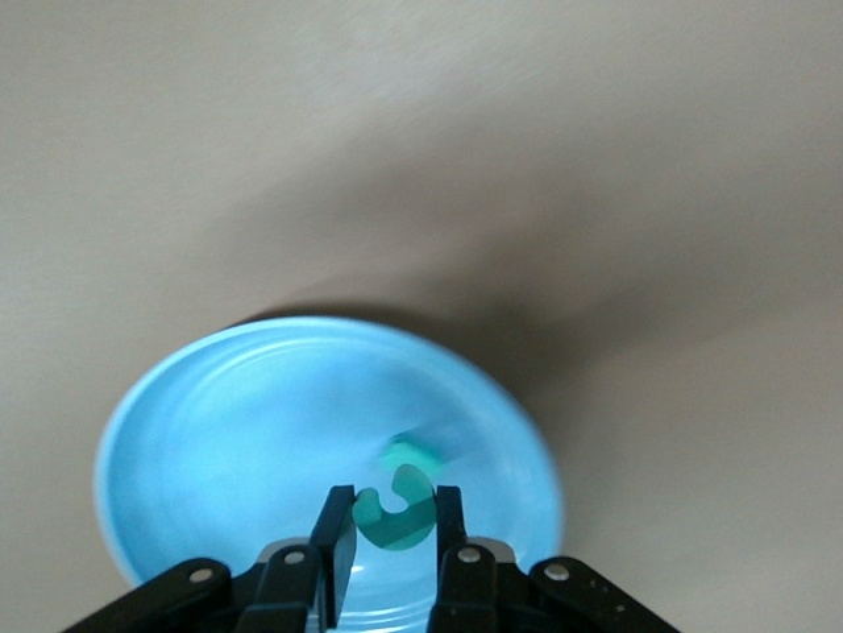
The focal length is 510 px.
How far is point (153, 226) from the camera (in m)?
0.200
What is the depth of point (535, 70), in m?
0.178
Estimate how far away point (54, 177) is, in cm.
19.5
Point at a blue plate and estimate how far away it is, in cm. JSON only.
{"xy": [227, 447], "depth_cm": 23.0}
